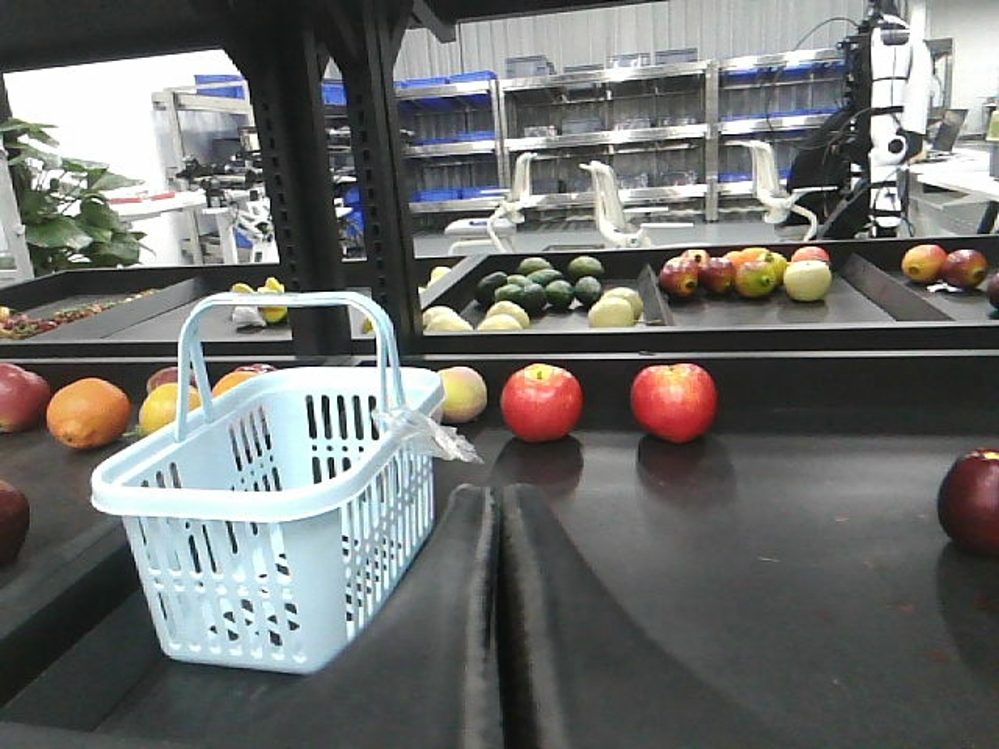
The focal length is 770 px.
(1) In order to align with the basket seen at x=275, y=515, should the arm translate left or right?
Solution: left
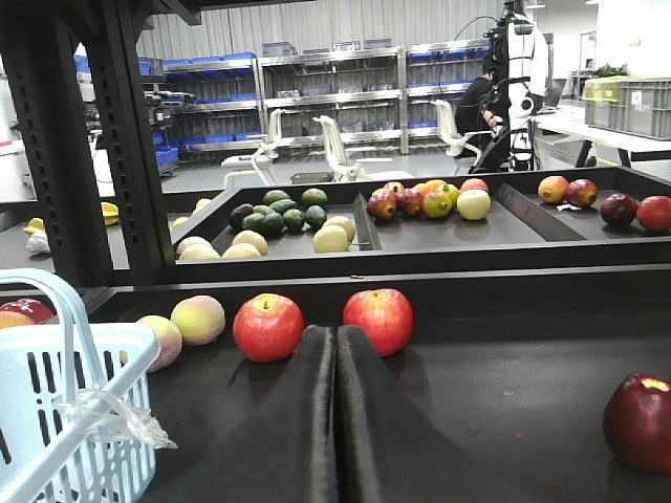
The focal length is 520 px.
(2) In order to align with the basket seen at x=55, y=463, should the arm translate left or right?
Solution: left
